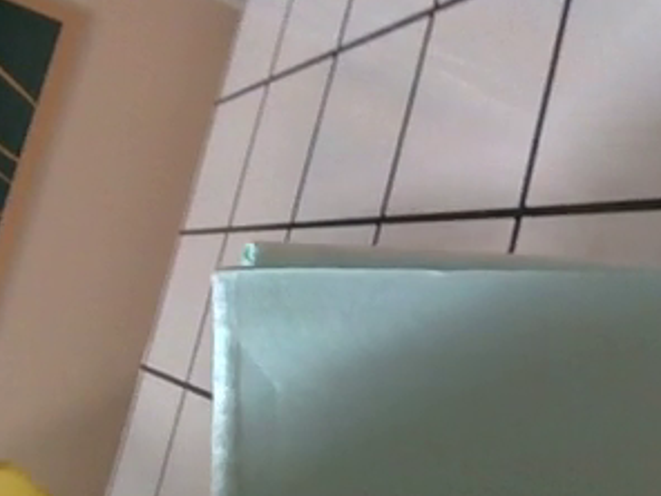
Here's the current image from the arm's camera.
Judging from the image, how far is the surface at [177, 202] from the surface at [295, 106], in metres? 0.235
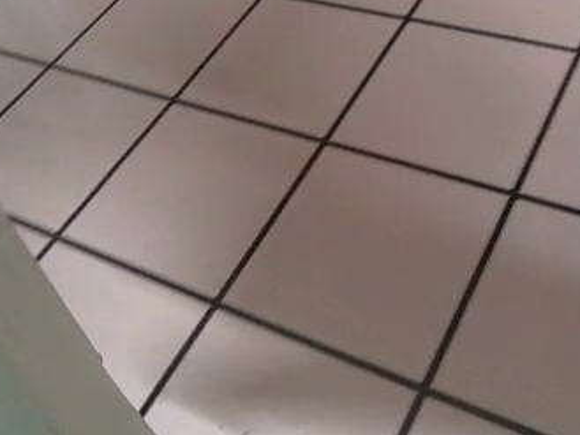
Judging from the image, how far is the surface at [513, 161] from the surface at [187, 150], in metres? 0.168
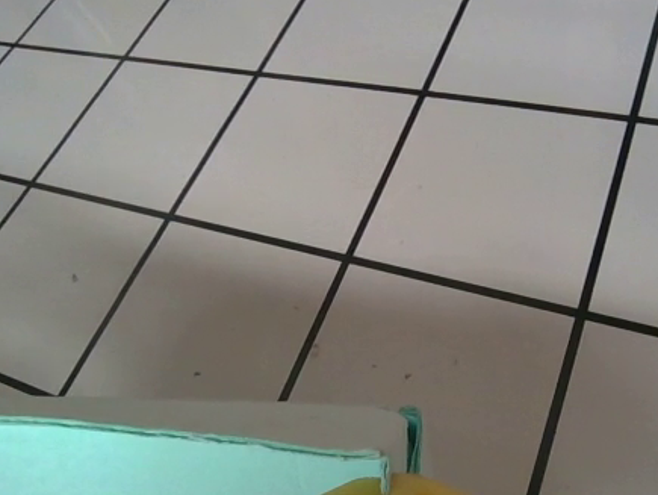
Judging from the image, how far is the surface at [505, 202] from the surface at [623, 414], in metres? 0.101
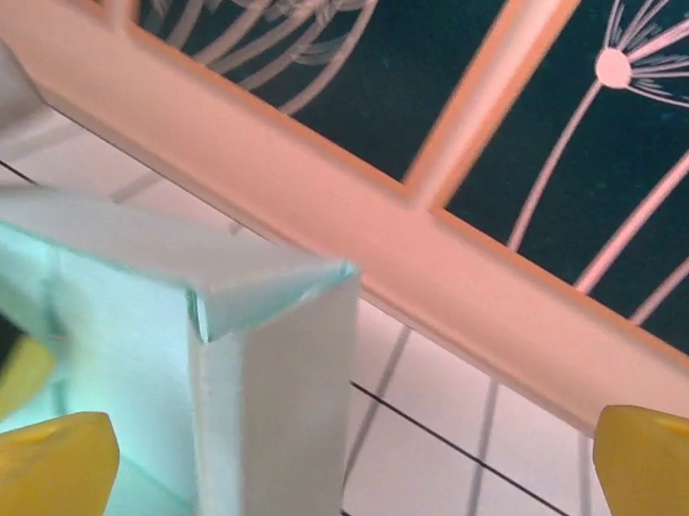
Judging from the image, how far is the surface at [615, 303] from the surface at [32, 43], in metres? 0.655
